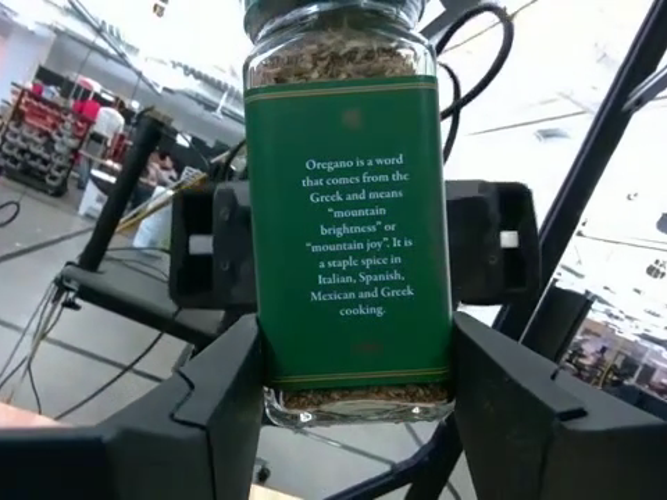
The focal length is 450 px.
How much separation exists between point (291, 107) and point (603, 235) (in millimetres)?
4831

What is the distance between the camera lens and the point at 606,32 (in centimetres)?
344.7

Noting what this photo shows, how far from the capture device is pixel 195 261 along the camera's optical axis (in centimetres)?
22.1

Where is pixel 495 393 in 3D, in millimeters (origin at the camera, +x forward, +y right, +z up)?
(76, 27, -24)

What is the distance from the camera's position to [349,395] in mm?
91

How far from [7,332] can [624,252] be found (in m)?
4.703

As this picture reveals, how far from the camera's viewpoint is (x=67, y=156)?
4.859 metres

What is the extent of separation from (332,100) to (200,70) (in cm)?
536.0

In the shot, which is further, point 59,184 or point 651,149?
point 59,184

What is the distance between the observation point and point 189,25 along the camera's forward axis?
475.1 centimetres

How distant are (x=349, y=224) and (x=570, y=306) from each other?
5059 millimetres

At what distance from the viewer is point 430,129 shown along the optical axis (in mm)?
93

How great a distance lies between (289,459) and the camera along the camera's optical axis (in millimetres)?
2583

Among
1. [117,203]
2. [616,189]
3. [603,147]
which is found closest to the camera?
[603,147]

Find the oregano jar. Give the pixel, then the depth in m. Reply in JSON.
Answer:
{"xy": [345, 209], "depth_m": 0.092}

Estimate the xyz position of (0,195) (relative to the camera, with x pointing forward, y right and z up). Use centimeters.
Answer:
(471.6, -365.5, 60.3)

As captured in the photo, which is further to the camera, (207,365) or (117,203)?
(117,203)

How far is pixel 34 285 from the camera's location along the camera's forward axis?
3.243 metres
